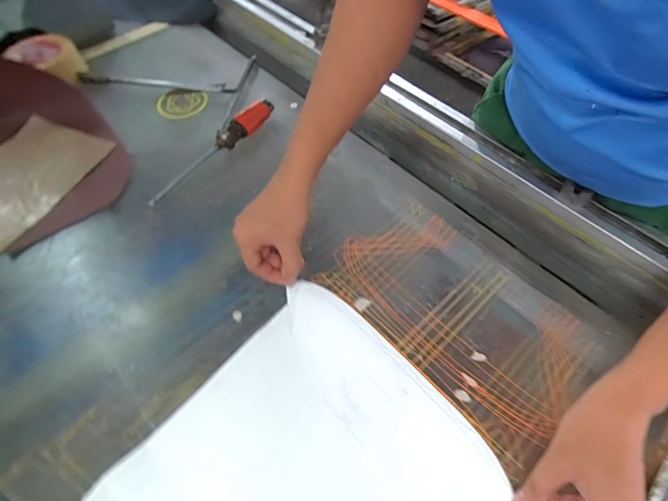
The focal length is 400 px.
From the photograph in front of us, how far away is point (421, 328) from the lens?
1.439 feet

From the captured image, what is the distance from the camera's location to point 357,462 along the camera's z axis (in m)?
0.377

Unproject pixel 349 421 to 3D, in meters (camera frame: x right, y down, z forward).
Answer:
(0.017, 0.172, 0.397)

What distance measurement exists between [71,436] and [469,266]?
453mm

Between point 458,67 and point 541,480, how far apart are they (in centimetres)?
149.6

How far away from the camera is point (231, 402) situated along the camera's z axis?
412mm

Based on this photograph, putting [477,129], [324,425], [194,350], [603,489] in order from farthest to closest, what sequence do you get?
[477,129] > [194,350] > [324,425] > [603,489]

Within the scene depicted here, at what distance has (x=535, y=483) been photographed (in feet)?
1.039

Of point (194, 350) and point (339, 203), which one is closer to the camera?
point (194, 350)

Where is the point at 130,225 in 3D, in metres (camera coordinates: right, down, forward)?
(-0.262, -0.032, 0.542)

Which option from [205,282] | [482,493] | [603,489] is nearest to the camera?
[603,489]

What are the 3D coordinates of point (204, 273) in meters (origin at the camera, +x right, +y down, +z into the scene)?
(-0.160, 0.028, 0.515)

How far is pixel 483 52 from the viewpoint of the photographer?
5.299 feet

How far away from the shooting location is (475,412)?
0.387 m

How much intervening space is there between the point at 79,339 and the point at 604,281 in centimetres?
62.3

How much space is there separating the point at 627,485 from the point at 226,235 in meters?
0.487

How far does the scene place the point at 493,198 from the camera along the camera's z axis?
1.749 ft

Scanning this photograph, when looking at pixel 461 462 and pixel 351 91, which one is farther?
pixel 351 91

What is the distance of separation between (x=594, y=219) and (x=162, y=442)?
537 mm

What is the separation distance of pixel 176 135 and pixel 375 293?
39.6 centimetres

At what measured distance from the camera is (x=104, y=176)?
0.597 metres

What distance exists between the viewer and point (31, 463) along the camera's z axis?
391 mm

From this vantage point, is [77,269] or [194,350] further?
[77,269]
